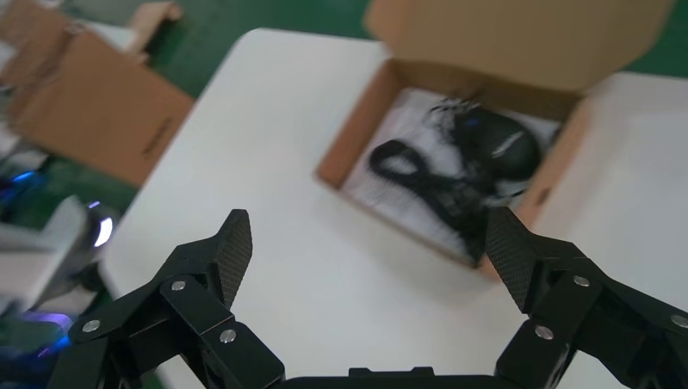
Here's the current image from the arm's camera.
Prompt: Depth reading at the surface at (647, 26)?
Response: 11 inches

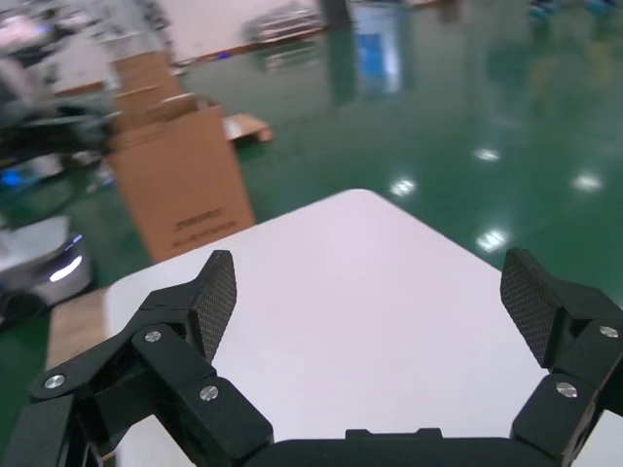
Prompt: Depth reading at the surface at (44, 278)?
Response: 80 inches

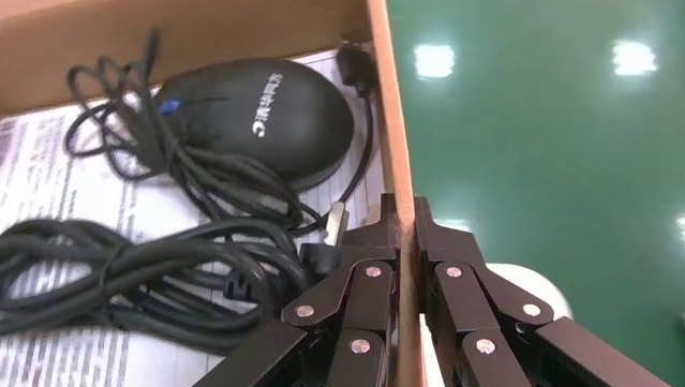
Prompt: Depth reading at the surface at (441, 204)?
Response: 48 inches

